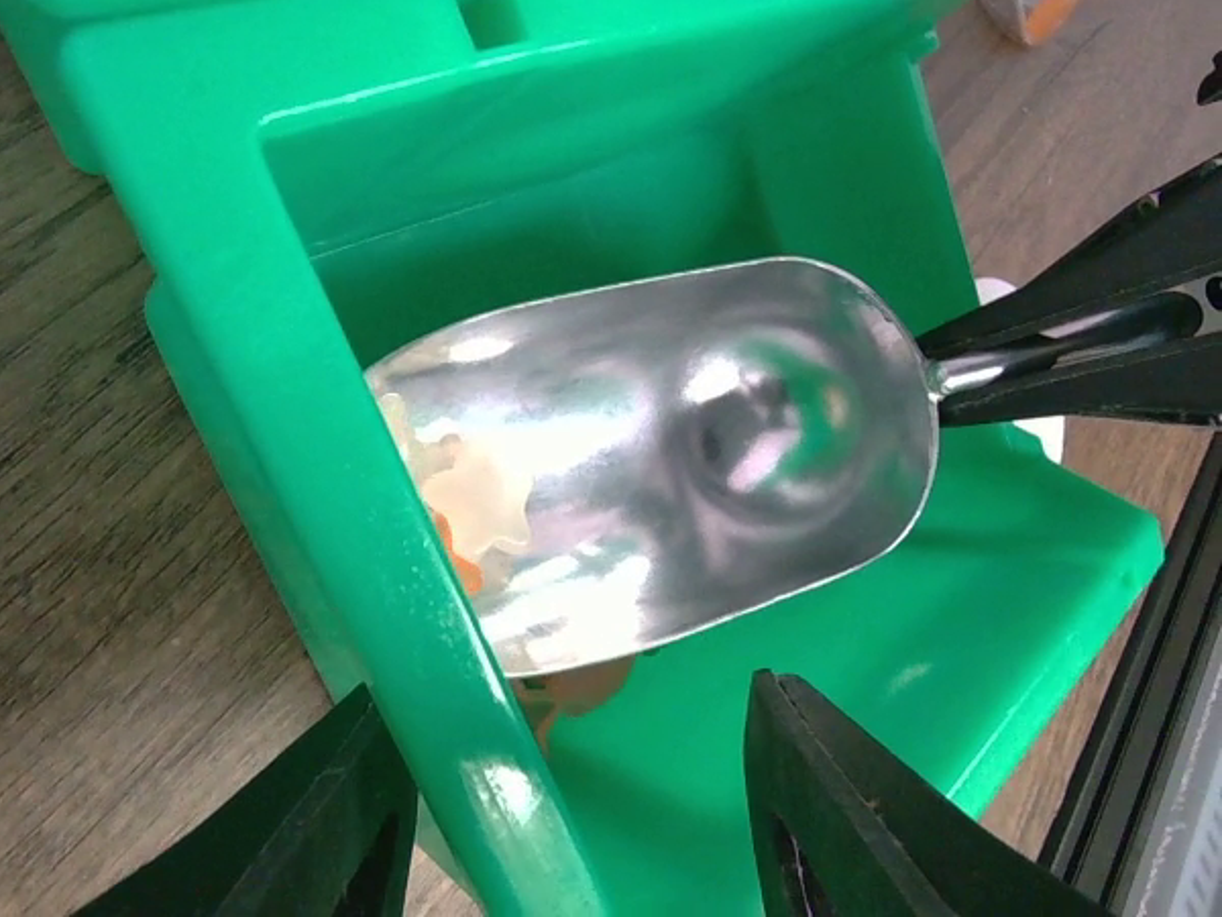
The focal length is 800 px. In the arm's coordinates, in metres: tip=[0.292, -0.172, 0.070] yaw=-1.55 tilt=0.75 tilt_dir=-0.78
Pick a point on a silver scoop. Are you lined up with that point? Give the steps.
Silver scoop: pixel (717, 433)
Going straight down, the gripper lands at: (395, 642)
Offset right in the image ≈ 0.046 m
Offset up in the image ≈ 0.037 m
Image right, in the arm's axes = (cos(yaw), sin(yaw)) = (cos(-1.55), sin(-1.55)) = (0.021, -1.000)
Image up, in the arm's axes = (-sin(yaw), cos(yaw)) = (1.000, 0.021)
Move = offset right · image right + offset up · image up = 0.046 · (0.021, -1.000) + 0.037 · (1.000, 0.021) = (0.038, -0.045) m
New position = tip + move = (0.292, -0.172) + (0.038, -0.045) = (0.330, -0.217) m
Length of the move = √(0.038² + (-0.045)²) = 0.059 m
Lined up (within 0.02 m)? 0.059 ≥ 0.02, so no
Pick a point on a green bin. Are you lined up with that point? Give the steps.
Green bin: pixel (359, 143)
Going straight down, the gripper lands at: (395, 642)
Offset right in the image ≈ -0.029 m
Offset up in the image ≈ 0.063 m
Image right, in the arm's axes = (cos(yaw), sin(yaw)) = (cos(-1.55), sin(-1.55)) = (0.021, -1.000)
Image up, in the arm's axes = (-sin(yaw), cos(yaw)) = (1.000, 0.021)
Move = offset right · image right + offset up · image up = -0.029 · (0.021, -1.000) + 0.063 · (1.000, 0.021) = (0.062, 0.030) m
New position = tip + move = (0.292, -0.172) + (0.062, 0.030) = (0.354, -0.142) m
Length of the move = √(0.062² + 0.030²) = 0.069 m
Lined up (within 0.02 m)? 0.069 ≥ 0.02, so no
